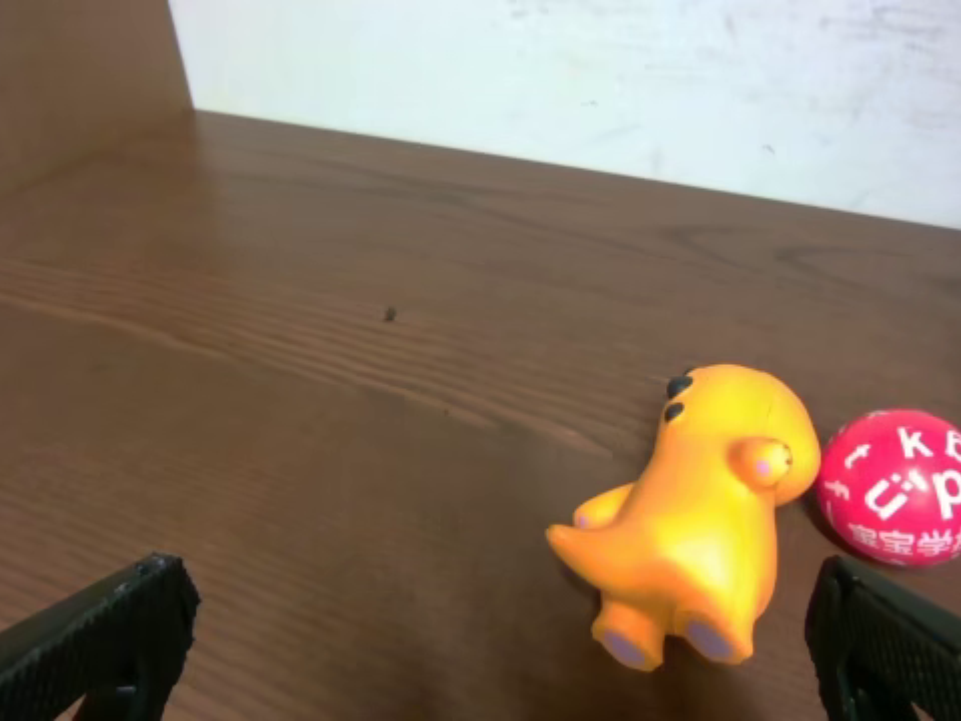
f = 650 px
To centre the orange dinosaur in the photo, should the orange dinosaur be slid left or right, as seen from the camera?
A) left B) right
A

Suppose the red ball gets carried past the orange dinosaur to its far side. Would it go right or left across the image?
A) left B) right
A

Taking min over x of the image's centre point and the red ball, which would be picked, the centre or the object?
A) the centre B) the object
A

